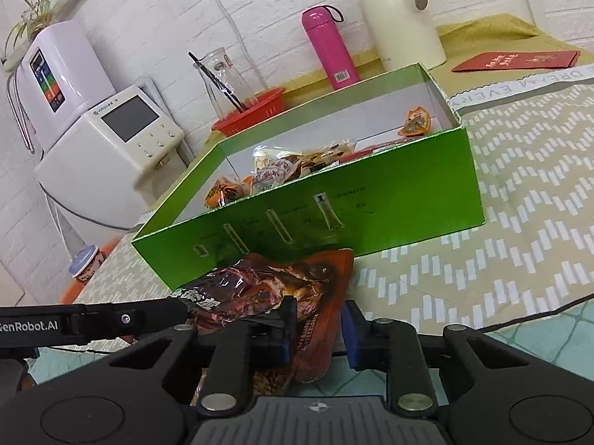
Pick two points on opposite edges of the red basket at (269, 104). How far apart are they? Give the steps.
Physical size ≈ 15.8 cm
Edges: (214, 130), (282, 97)
Apparent size = sqrt((282 - 214)^2 + (130 - 97)^2) = 76 px
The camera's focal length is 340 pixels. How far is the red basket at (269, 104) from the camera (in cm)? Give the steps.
Depth = focal length * physical size / apparent size = 340 * 15.8 / 76 = 70.7 cm
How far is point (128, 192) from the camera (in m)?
0.73
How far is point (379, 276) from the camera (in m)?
0.21
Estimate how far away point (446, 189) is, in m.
0.19
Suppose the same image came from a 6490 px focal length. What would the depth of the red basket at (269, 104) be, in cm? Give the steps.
Depth = focal length * physical size / apparent size = 6490 * 15.8 / 76 = 1349.2 cm
